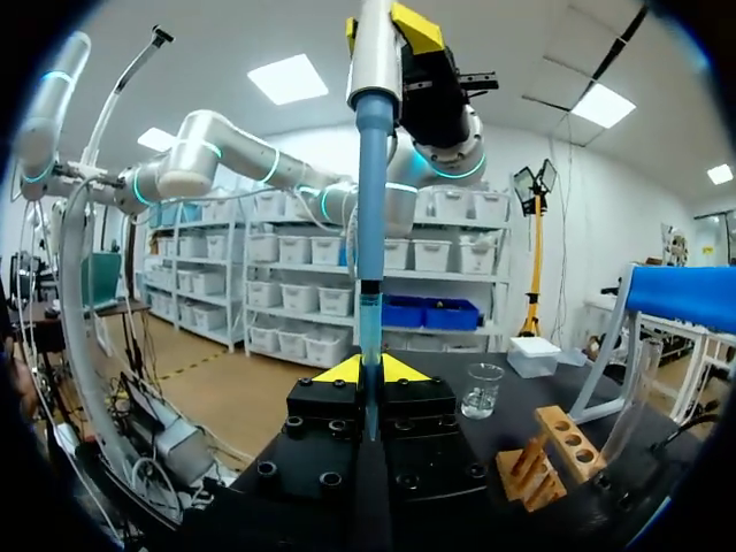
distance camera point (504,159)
2109 millimeters
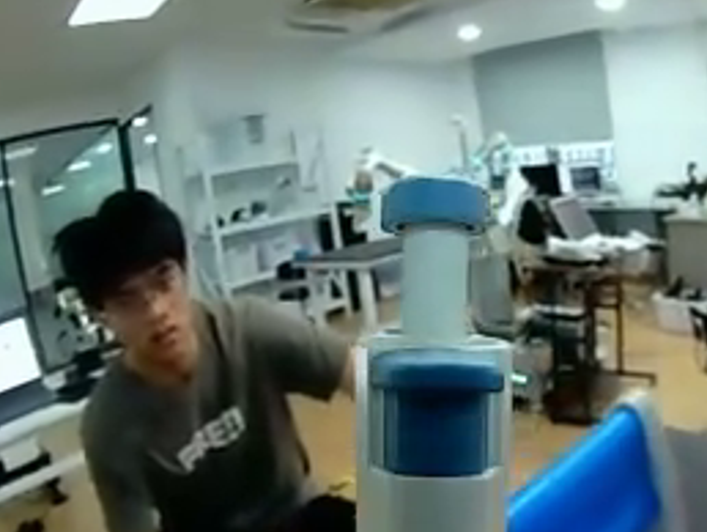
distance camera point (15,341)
1619 millimeters
